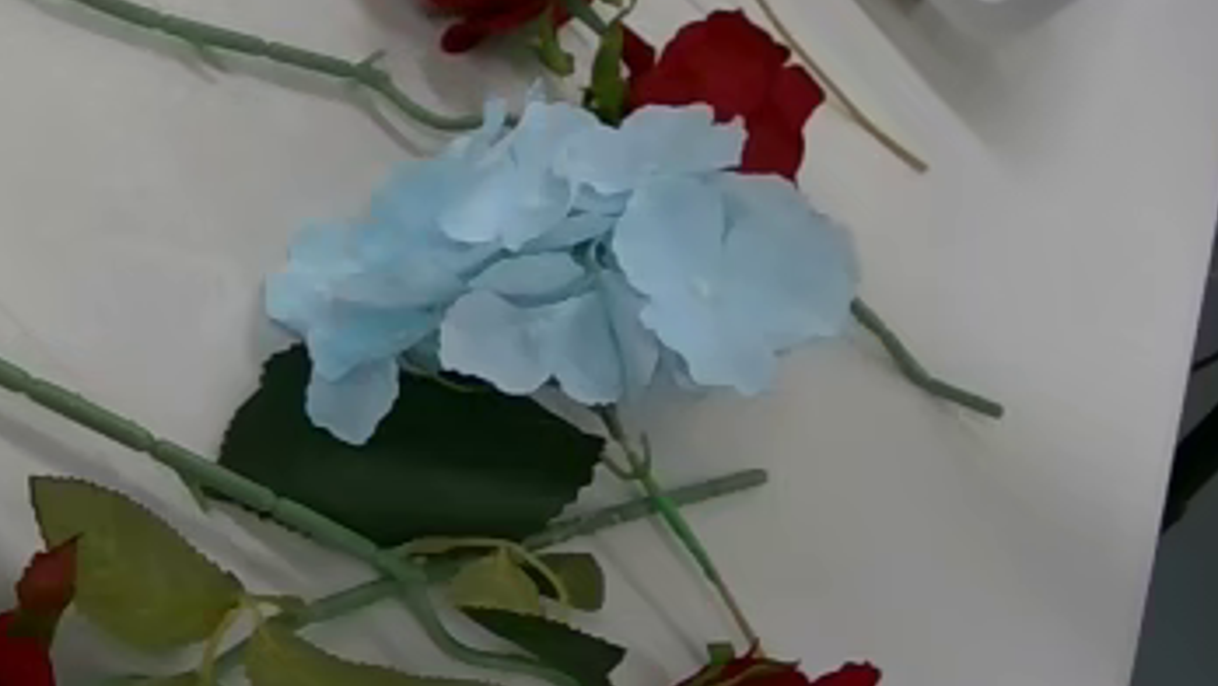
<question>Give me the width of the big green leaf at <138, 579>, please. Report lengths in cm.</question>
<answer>2.6 cm</answer>
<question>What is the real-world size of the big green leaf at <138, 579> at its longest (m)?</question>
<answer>0.051 m</answer>
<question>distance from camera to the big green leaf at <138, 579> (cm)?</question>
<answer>30.1 cm</answer>
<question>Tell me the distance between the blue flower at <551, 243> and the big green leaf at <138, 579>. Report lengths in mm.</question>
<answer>126 mm</answer>
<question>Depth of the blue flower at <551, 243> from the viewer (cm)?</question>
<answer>34.2 cm</answer>
